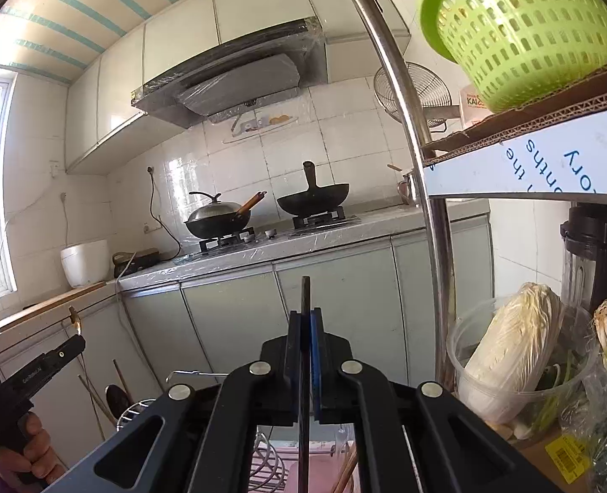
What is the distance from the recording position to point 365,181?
1.309m

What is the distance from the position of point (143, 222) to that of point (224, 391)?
180.1 cm

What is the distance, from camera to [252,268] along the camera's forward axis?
2.844ft

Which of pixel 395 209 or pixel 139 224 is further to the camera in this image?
pixel 139 224

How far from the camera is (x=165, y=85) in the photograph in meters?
0.843

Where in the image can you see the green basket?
(526, 35)

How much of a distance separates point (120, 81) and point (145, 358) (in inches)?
59.25

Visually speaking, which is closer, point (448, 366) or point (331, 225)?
point (448, 366)

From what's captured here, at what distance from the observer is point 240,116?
1.335 m

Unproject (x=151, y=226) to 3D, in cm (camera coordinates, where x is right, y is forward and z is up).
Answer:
(-100.6, 150.6, 13.3)

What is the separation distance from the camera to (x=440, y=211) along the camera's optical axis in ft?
1.060

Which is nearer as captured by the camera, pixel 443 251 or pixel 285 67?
pixel 443 251

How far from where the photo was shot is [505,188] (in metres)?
0.146

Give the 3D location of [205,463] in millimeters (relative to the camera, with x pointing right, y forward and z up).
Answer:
(-22, 40, -48)

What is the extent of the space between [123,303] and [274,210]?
3.027ft

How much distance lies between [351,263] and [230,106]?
112.7 cm

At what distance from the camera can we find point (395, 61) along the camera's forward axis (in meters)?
0.291

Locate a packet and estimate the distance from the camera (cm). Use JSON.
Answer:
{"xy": [473, 100], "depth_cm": 20.6}

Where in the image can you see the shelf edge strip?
[547,161]

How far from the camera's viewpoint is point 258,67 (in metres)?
0.959
